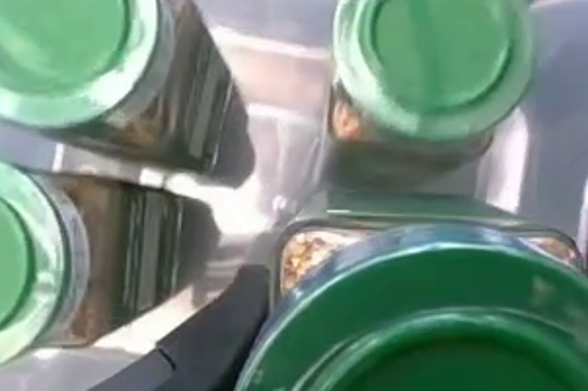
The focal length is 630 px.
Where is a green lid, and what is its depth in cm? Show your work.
Pixel: (431, 18)
Opposite edges: (335, 36), (530, 36)
Span in the image = 530 − 335 = 195 px
Actual span ≈ 4.2 cm
Depth = focal length × actual span / span in the image = 630 × 4.2 / 195 = 13.6 cm
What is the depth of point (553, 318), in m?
0.06
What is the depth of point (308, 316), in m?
0.06
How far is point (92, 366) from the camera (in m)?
0.23
